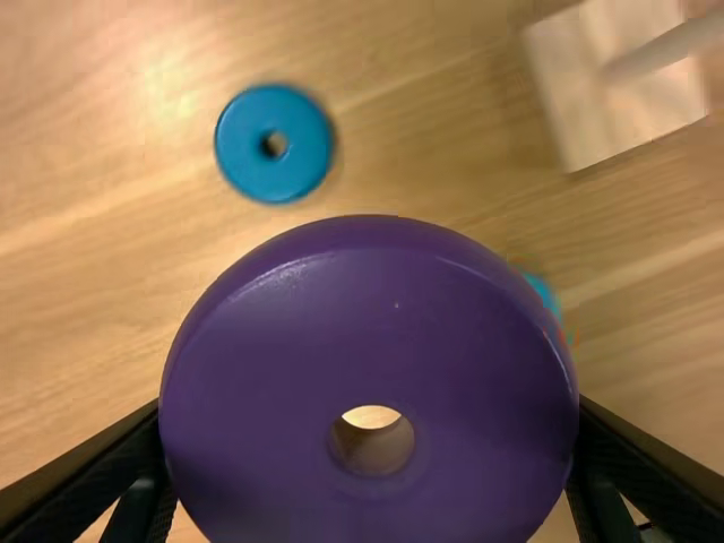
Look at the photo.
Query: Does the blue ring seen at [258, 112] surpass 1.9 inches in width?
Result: Yes.
